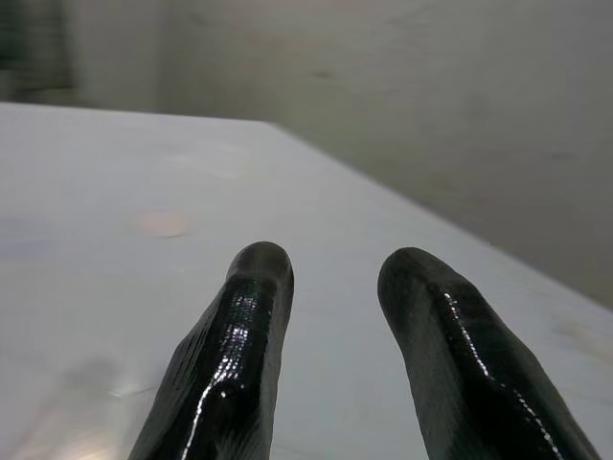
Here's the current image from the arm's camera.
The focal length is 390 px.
The spot at 434,261 appears at a camera distance of 4 in.
The offset in depth of the spot at 412,124 relative to the spot at 449,355 is 32 in.
A straight line from the spot at 340,115 to the spot at 242,264 would be 39 in long.
In this photo, of the spot at 460,335 and the spot at 340,115, the one closer to the camera is the spot at 460,335.
Looking through the camera, the spot at 500,133 is about 33 in away.
